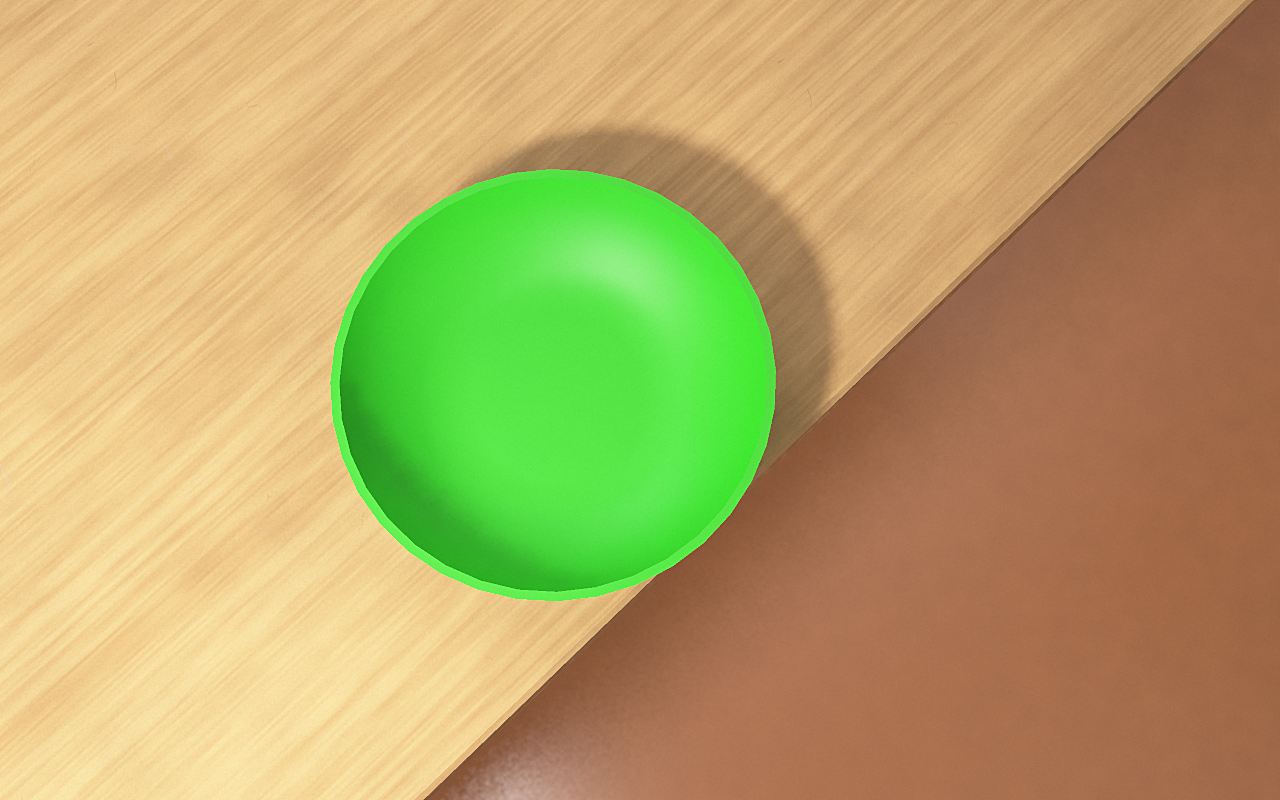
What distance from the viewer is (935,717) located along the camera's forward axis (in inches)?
48.53

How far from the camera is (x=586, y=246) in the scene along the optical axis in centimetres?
44.9

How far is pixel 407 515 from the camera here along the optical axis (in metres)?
0.415

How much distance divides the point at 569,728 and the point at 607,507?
84.3cm

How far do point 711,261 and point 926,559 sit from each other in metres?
0.899

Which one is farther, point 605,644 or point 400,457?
point 605,644

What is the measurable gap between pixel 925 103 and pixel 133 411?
30.8cm

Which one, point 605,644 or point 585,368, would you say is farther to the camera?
point 605,644

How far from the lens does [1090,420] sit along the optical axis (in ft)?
4.271

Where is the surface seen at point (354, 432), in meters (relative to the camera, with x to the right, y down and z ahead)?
(-0.094, 0.011, 0.417)

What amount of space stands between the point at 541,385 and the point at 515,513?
46 mm

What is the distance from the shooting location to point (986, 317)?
4.351ft

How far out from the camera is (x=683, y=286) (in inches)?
17.43

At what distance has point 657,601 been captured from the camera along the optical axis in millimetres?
1255

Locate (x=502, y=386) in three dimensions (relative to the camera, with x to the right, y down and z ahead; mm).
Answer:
(-48, -5, 445)

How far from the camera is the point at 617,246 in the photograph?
0.447 meters

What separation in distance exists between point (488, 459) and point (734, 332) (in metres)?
0.095

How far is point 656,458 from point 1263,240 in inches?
44.77

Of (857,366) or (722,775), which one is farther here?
(722,775)

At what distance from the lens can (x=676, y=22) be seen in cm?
48.2

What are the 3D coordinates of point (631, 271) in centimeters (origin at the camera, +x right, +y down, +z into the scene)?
(-0.3, -4.5, 44.9)
